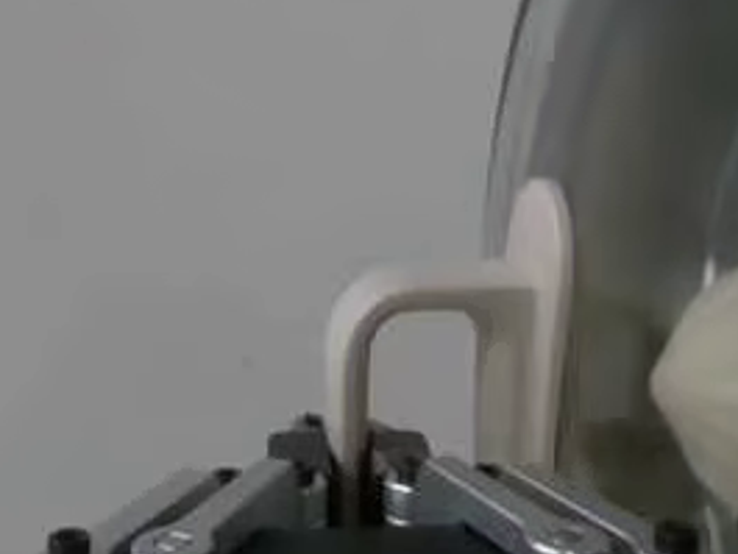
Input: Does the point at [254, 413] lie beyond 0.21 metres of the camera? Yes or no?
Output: yes
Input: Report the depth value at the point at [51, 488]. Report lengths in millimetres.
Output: around 530 millimetres
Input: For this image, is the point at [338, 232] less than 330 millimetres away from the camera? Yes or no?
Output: no
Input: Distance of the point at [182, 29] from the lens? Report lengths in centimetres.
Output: around 48.4 centimetres
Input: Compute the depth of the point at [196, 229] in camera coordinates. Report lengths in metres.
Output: around 0.507 metres
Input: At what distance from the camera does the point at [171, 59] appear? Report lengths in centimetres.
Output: around 48.7 centimetres
